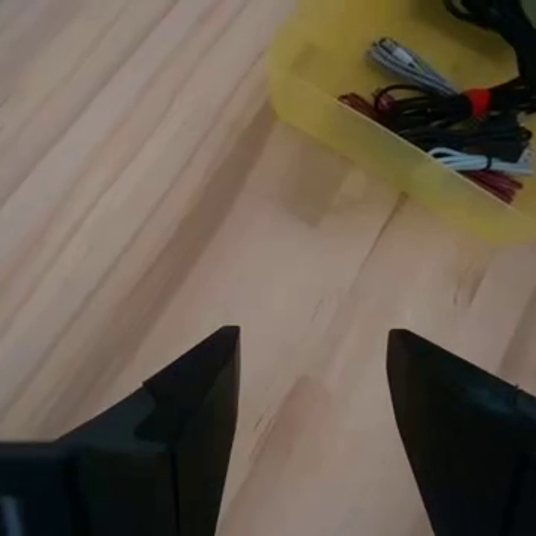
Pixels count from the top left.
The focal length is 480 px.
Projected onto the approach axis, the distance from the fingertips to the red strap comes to 332 millimeters.
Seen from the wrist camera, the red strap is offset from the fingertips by 159 millimeters to the right.
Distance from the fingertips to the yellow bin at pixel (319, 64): 379 millimeters.
